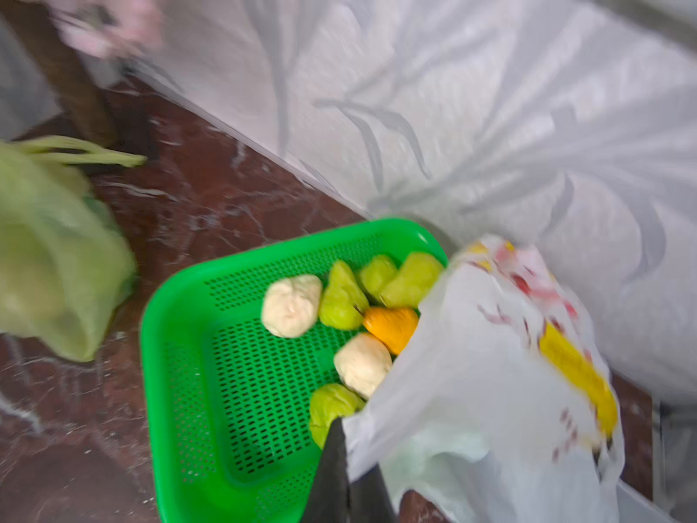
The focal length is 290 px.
**How far away from the viewer does the point at column 383, row 133 sit? (Unit: cm) Leave out the unit.**
44.5

**What depth would a depth sensor at the camera report for the point at column 143, row 105? (Unit: cm) Leave out the unit.**
56.4

**Which is more close to camera, the point at column 196, row 203 or the point at column 137, row 480?**
point at column 137, row 480

